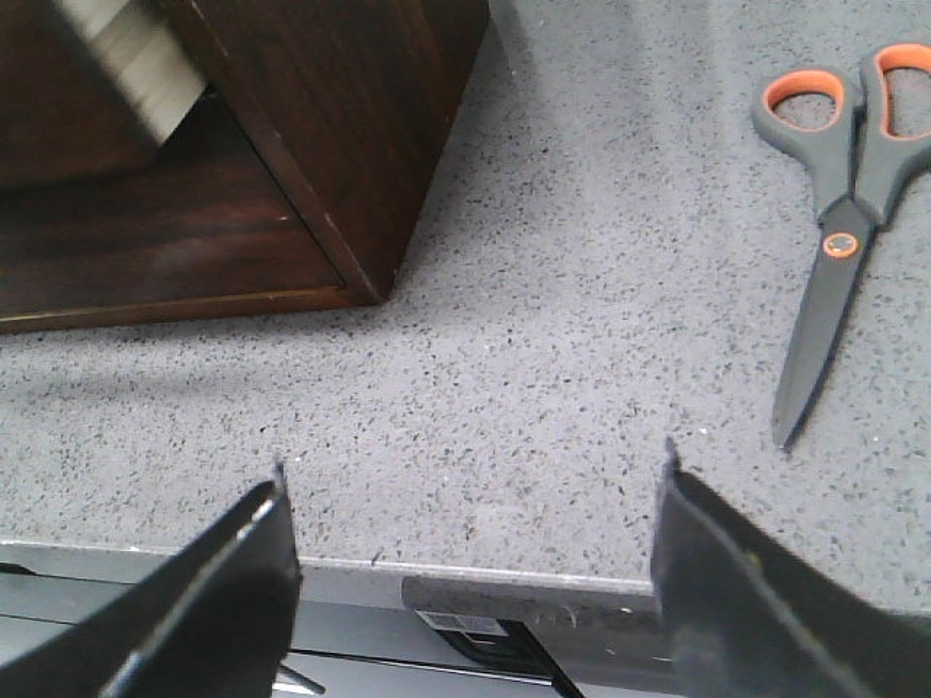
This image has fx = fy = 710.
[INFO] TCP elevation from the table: 11.0 centimetres.
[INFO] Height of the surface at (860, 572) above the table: 0.0 centimetres.
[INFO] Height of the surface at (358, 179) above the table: 5.1 centimetres.
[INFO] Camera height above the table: 21.4 centimetres.
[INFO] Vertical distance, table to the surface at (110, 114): 13.1 centimetres.
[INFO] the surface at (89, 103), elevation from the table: 13.5 centimetres.
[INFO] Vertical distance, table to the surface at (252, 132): 10.1 centimetres.
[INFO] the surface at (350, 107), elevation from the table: 7.4 centimetres.
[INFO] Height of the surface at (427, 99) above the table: 3.1 centimetres.
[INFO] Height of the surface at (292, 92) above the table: 10.1 centimetres.
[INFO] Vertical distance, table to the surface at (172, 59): 13.4 centimetres.
